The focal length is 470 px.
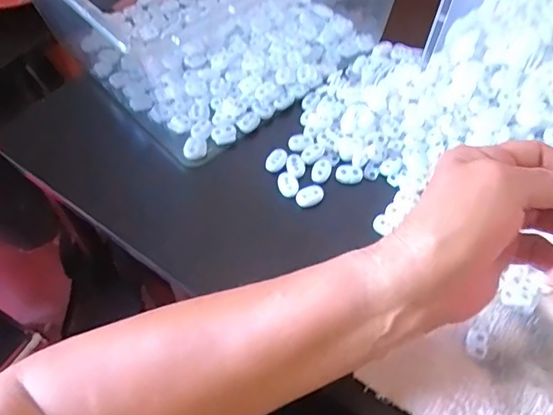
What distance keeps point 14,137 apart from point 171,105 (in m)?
0.16

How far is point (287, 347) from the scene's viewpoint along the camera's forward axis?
0.794 feet

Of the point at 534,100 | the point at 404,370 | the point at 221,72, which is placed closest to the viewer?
the point at 404,370

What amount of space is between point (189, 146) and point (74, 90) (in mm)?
148

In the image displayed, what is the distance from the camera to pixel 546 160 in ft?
0.88

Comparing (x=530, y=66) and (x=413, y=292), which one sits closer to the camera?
(x=413, y=292)

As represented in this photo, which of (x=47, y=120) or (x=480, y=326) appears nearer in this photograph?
(x=480, y=326)

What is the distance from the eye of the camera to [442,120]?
1.342ft

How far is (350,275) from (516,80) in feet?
0.91

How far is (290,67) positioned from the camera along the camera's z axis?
465 mm

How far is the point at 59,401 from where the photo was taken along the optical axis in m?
0.25

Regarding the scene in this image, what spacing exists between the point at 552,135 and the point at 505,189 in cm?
20.8

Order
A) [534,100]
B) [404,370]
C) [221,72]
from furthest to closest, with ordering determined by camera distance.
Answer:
[221,72] → [534,100] → [404,370]

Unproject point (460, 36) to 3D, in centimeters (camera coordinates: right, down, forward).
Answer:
(16.5, -15.4, 42.3)

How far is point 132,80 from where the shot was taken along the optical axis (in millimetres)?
479

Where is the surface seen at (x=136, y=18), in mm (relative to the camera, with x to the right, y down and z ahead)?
(-159, -215, 536)

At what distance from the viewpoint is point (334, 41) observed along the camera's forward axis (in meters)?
0.50

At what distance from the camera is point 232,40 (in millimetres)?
501

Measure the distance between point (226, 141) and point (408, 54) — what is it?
0.690 feet

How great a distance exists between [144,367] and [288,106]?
0.28 metres

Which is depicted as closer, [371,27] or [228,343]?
[228,343]

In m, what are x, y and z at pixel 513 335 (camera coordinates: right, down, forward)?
(0.152, 0.082, 0.303)

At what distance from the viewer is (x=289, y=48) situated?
0.49 metres
